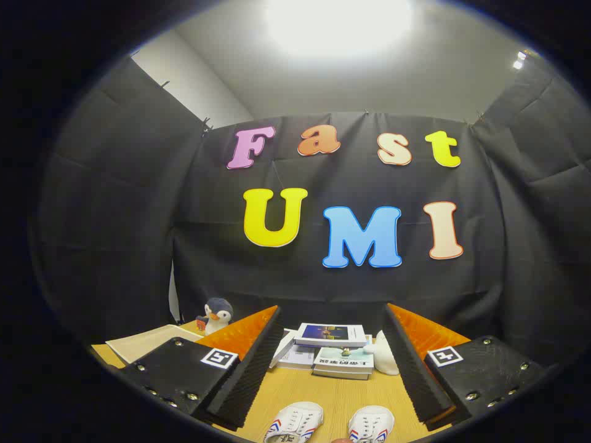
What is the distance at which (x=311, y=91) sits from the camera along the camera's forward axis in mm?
1905

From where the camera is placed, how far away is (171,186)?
100.3 cm

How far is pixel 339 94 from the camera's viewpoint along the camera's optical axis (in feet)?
6.114

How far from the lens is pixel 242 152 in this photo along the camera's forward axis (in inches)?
45.00

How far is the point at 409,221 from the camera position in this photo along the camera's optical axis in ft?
2.735

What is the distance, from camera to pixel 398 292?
2.487 ft

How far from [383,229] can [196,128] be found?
4.488ft

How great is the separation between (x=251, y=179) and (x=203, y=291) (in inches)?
30.25

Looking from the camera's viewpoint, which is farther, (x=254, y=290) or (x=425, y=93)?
(x=425, y=93)

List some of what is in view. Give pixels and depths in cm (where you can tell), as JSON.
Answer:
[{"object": "toy penguin", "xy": [215, 315], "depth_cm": 58.6}, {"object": "wooden worktop", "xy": [327, 393]}, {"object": "flat beige board", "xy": [146, 342]}]

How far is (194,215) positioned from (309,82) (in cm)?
199.1

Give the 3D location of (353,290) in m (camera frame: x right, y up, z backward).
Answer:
(0.249, -0.354, -0.830)

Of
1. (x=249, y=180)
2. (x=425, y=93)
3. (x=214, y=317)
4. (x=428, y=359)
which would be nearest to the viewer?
(x=428, y=359)

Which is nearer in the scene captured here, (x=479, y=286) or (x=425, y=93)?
(x=479, y=286)

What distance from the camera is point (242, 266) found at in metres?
0.997

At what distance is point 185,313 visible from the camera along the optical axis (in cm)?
104.2

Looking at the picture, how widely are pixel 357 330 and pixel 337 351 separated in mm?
142

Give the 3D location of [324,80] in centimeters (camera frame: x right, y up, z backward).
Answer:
(21.5, 179.9, -169.5)
